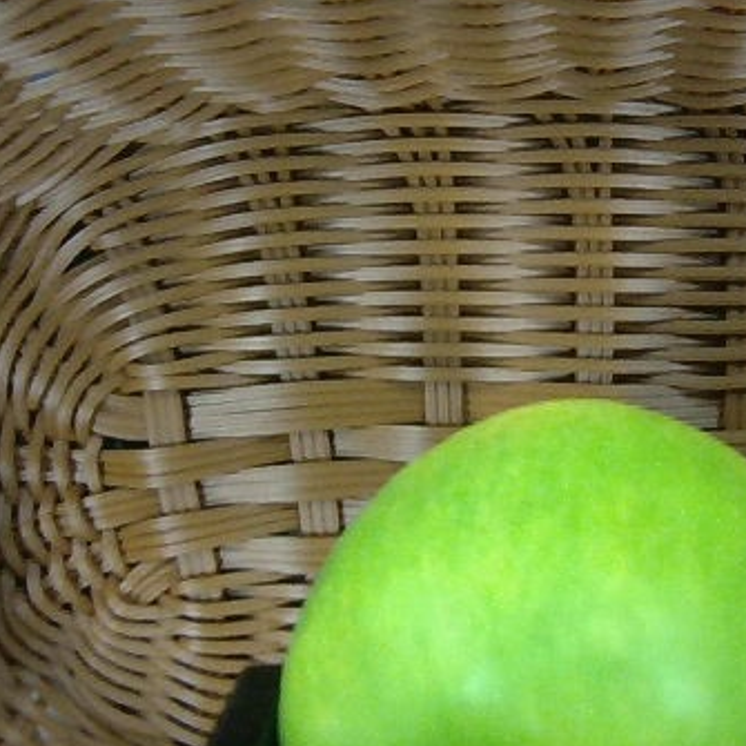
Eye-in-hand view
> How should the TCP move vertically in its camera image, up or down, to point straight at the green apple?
up
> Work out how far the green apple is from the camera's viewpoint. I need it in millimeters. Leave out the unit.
132
